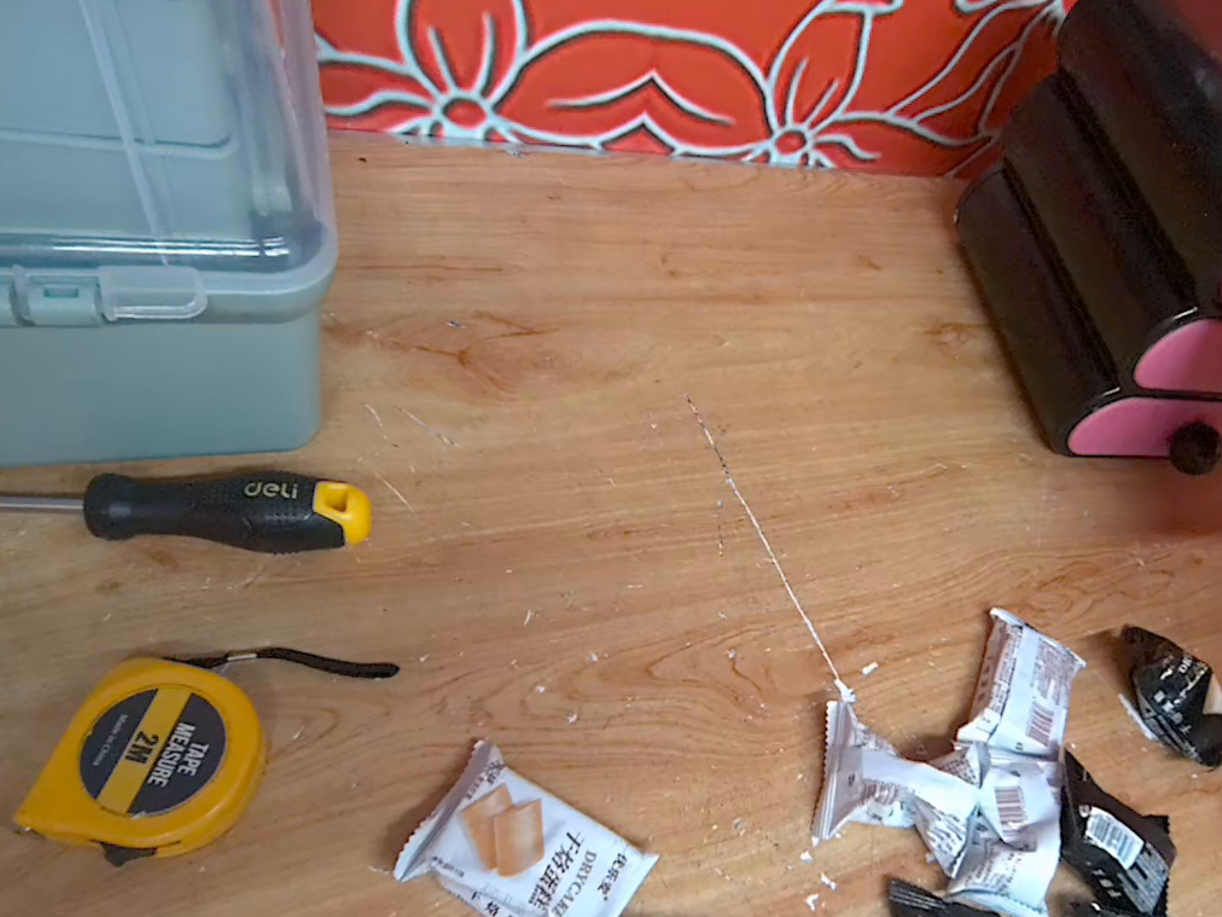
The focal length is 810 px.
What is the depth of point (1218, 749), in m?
0.42
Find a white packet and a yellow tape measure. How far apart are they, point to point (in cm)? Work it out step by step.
White packet: pixel (545, 870), depth ~ 29.5 cm
Yellow tape measure: pixel (150, 773), depth ~ 26.9 cm
Difference across the image ~ 13.1 cm
Depth difference = 29.5 - 26.9 = 2.6 cm
Straight-line distance = sqrt(difference across the image**2 + depth difference**2) = sqrt(13.1**2 + 2.6**2) = 13.4 cm
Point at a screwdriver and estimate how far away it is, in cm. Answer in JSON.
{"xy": [279, 512], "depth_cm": 32.1}
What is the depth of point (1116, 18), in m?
0.46
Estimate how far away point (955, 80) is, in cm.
59.5
